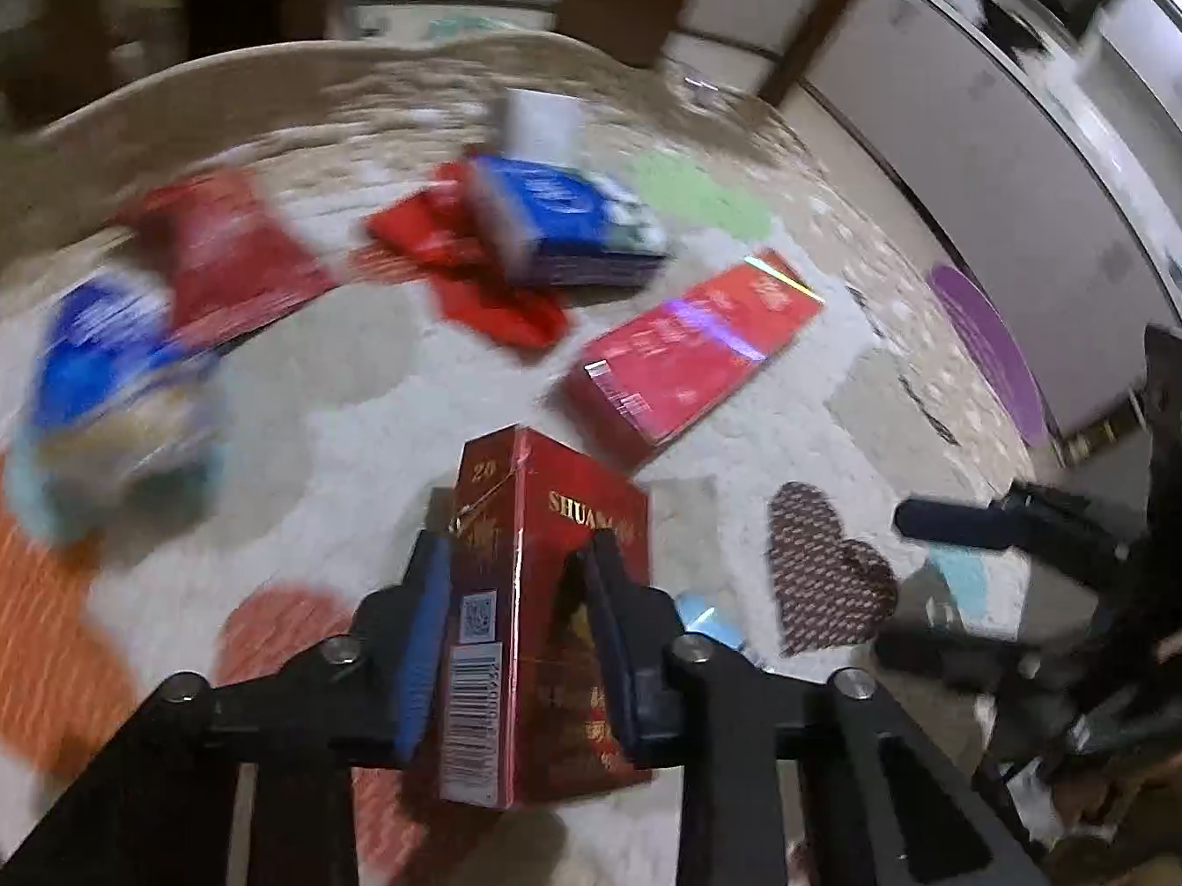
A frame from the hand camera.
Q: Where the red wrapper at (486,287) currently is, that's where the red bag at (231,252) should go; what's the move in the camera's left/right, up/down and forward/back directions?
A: Right by 8 centimeters, then down by 1 centimeter, then forward by 4 centimeters.
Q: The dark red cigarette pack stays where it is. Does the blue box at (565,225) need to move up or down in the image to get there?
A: Down.
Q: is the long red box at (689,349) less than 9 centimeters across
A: Yes.
